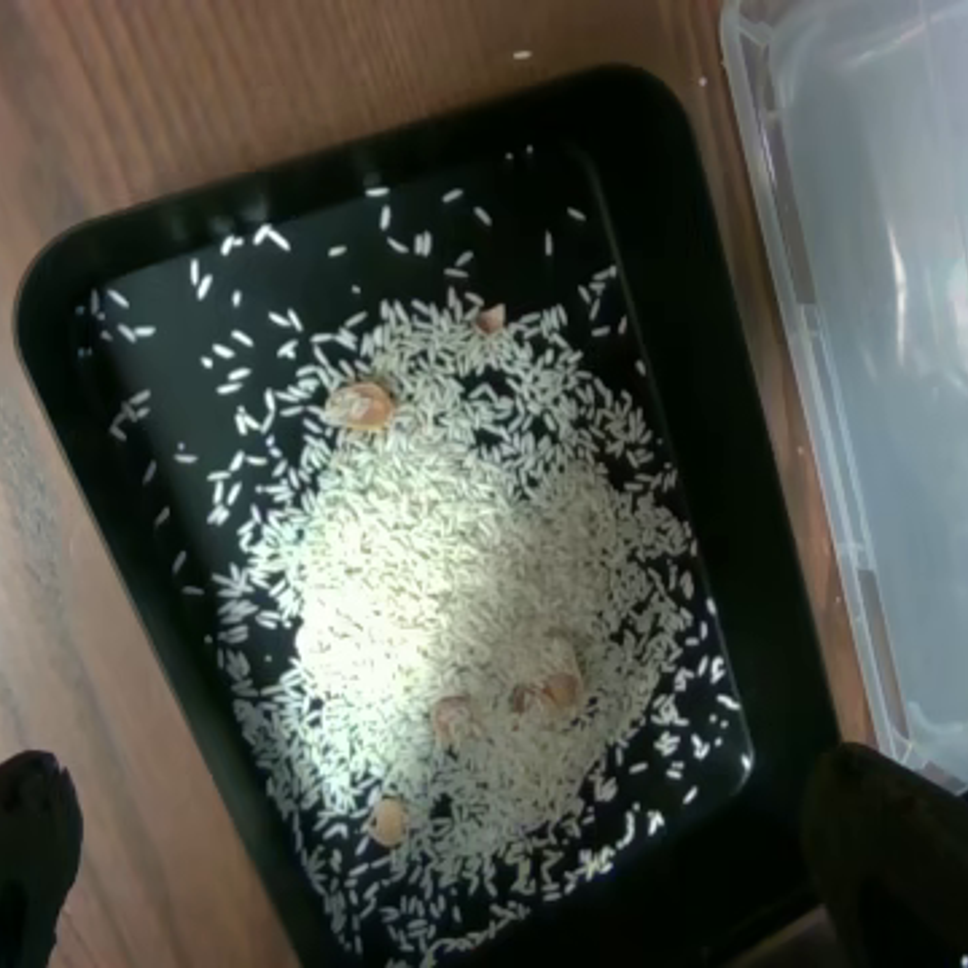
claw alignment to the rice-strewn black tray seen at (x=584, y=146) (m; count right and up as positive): [+0.047, +0.047]
